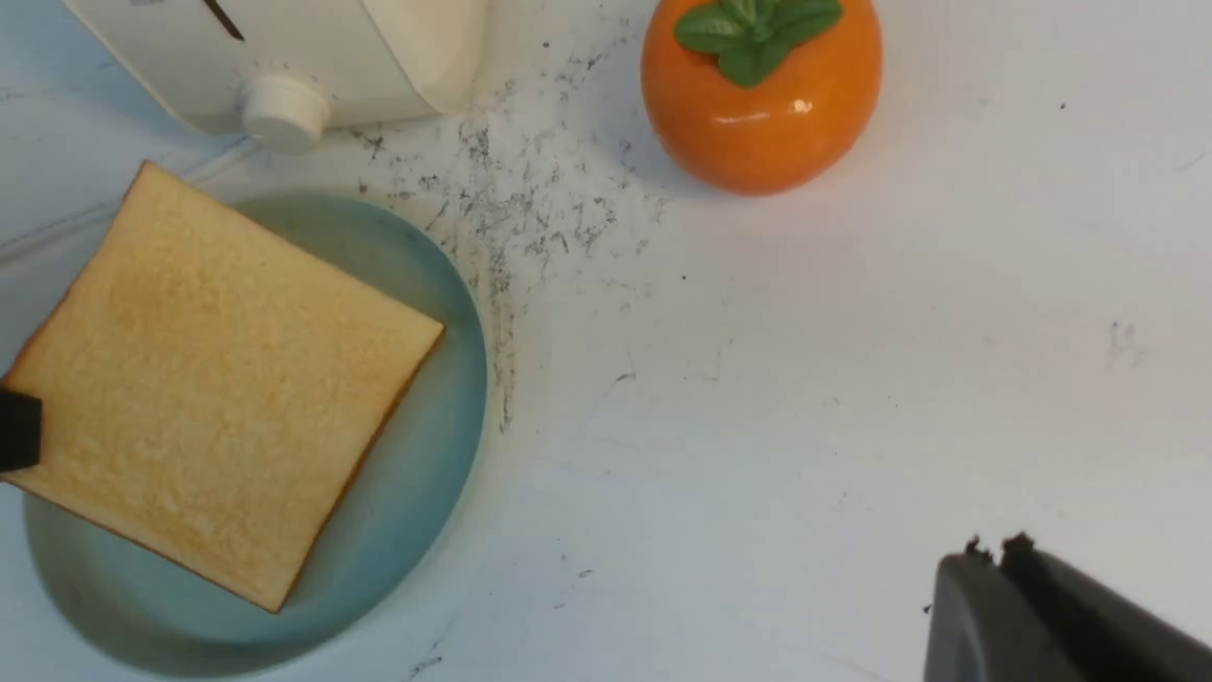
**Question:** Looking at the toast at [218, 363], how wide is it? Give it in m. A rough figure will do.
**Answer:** 0.12 m

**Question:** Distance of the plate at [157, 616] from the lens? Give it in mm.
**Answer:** 356 mm

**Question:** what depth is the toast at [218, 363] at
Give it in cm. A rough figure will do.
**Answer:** 34 cm

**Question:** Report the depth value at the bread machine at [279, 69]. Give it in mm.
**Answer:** 357 mm

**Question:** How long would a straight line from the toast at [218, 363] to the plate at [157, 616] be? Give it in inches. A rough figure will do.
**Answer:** 4 in

